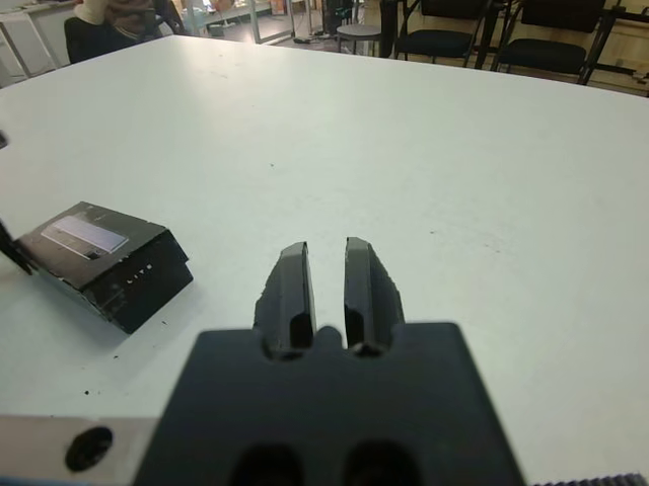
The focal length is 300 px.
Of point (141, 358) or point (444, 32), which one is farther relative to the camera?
point (444, 32)

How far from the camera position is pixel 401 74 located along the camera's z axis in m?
0.477

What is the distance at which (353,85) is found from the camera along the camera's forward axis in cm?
45.2

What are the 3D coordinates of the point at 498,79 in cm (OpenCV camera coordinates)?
(24.4, -27.0, 44.7)

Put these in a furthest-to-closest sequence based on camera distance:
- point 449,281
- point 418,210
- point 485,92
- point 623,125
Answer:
point 485,92 → point 623,125 → point 418,210 → point 449,281

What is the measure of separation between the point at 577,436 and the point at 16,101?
82.4 cm

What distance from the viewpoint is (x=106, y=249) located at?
0.536 feet

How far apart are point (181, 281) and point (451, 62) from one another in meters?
2.427

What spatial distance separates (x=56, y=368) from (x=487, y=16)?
2.508 metres

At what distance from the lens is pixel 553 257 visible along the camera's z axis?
203 millimetres

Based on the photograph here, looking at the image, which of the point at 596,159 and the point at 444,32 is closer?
the point at 596,159

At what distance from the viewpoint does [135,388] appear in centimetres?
15.3

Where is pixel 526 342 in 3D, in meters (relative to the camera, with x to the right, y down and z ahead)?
(0.104, 0.045, 0.162)

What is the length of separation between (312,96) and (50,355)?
1.340 ft

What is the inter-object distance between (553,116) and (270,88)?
38.4cm

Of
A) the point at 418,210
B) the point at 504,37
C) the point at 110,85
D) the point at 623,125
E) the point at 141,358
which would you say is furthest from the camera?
the point at 504,37

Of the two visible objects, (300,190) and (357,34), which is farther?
(357,34)

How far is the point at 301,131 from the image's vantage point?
352 mm

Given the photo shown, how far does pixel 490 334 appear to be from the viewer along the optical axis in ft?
0.546

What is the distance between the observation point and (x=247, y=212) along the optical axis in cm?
25.0

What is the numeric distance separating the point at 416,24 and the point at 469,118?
2396 millimetres

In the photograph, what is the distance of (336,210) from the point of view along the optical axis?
248 mm

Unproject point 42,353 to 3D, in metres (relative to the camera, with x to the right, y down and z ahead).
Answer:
(-0.167, 0.054, 0.167)
